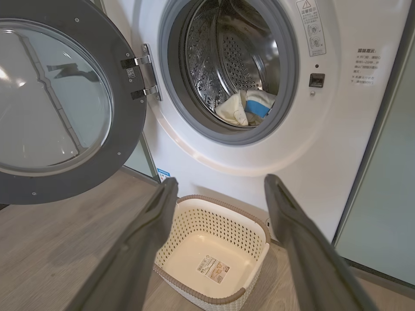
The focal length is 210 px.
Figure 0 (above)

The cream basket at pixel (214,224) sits 24.9 inches from the camera.
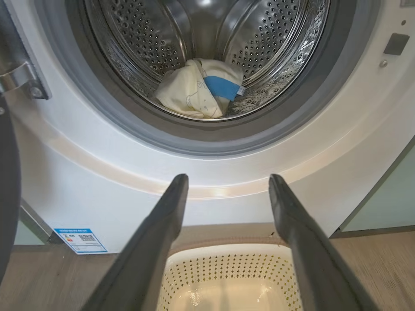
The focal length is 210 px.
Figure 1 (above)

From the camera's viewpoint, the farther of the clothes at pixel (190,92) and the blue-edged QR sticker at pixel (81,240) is the blue-edged QR sticker.
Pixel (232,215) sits 15.5 inches from the camera.
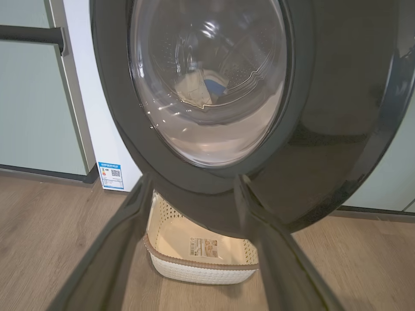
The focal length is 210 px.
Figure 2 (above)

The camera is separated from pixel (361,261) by 25.8 inches.
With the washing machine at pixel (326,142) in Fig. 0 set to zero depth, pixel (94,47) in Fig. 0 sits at 3.0 inches.
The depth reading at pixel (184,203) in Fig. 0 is 24.4 inches.
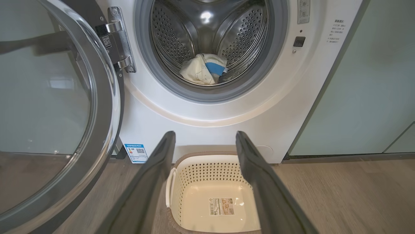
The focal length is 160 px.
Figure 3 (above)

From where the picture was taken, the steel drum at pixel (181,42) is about 25.3 inches away.
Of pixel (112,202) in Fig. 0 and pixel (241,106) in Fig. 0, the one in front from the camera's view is pixel (241,106) in Fig. 0.
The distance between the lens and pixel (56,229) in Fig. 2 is 23.1 inches.
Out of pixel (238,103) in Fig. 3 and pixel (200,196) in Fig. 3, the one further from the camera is pixel (200,196) in Fig. 3.
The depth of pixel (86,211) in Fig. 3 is 20.2 inches.
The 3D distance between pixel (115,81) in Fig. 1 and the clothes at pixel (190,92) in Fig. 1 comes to 5.1 inches.
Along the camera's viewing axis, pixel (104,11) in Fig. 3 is 12.1 inches out.
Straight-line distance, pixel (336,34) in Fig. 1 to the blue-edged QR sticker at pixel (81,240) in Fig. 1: 21.5 inches.
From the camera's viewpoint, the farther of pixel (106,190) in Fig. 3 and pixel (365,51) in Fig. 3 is pixel (106,190) in Fig. 3.
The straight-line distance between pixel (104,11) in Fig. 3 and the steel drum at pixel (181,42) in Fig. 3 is 14.2 inches.
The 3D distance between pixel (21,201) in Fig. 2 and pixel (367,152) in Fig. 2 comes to 34.2 inches.
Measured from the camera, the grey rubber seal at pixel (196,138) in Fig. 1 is 12.1 inches away.
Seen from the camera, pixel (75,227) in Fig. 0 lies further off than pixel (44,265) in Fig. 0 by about 4.7 inches.
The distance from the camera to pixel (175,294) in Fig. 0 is 21.3 inches.
